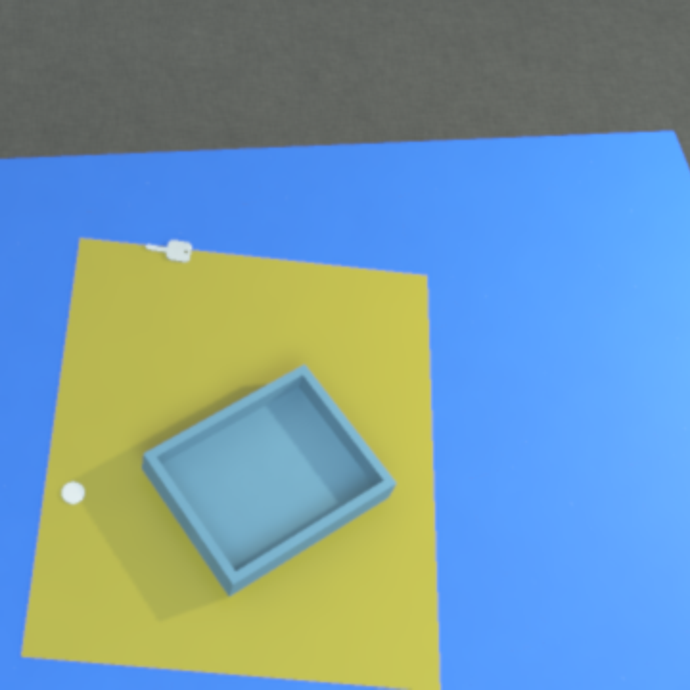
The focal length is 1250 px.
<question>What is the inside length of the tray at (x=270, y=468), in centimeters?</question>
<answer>16.7 cm.</answer>
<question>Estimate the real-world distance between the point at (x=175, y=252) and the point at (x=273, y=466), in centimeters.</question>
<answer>26.0 cm.</answer>
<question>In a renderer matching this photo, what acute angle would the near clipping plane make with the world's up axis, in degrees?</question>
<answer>58°.</answer>
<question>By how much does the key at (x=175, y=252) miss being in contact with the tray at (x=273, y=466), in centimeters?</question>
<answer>17.3 cm.</answer>
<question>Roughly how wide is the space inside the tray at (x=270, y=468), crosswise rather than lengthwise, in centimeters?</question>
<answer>13.0 cm.</answer>
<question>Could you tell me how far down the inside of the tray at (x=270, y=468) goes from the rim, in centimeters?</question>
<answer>2.5 cm.</answer>
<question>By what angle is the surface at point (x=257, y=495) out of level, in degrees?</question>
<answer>0°.</answer>
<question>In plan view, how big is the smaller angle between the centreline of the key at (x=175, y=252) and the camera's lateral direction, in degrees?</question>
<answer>4°.</answer>
